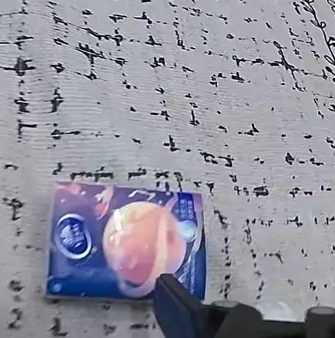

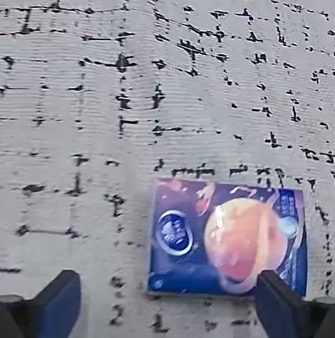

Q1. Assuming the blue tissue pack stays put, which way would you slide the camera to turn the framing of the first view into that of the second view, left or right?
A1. left

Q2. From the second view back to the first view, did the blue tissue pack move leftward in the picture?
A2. yes

